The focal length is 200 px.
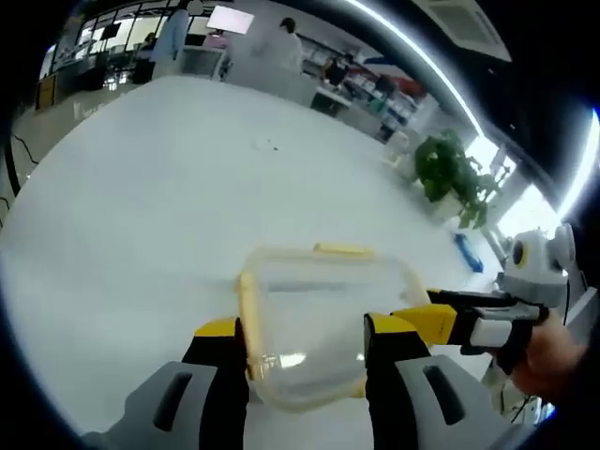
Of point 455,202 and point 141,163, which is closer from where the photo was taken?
point 141,163

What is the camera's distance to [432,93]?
11.545ft

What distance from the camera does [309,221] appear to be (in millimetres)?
294

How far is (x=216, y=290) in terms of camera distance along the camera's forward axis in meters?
0.17

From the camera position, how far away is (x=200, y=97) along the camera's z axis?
48.3 cm

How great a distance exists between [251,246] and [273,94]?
2.904 ft

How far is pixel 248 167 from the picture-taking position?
321 millimetres

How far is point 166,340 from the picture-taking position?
112 mm

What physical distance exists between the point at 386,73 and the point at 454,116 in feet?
7.56

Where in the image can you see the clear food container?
[323,323]

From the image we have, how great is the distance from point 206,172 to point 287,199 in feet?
0.43

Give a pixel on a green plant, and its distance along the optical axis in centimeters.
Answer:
(453, 175), 47.9 centimeters

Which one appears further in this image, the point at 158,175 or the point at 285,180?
the point at 285,180

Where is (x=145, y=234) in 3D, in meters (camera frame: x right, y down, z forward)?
(-0.170, 0.010, 0.161)

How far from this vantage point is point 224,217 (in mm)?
228

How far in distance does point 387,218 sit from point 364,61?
15.354 feet

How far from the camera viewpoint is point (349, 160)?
1.864ft

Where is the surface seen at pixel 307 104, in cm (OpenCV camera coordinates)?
(1.2, -62.3, 89.2)

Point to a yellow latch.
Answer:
(341, 249)

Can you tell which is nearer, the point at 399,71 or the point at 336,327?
the point at 336,327
